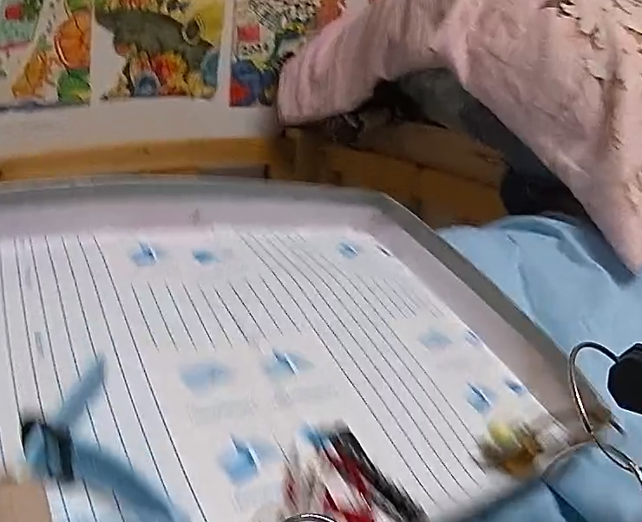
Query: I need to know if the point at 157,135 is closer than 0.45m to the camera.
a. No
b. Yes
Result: a
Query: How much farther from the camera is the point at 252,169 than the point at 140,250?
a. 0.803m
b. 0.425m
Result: a
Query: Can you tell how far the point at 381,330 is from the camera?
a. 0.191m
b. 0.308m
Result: b
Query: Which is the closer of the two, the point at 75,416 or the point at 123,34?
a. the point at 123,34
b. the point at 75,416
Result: b
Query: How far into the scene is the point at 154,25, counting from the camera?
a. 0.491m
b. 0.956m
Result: b
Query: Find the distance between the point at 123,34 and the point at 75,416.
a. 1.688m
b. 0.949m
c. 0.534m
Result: b
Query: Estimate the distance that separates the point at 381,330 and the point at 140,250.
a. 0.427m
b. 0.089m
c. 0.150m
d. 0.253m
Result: c
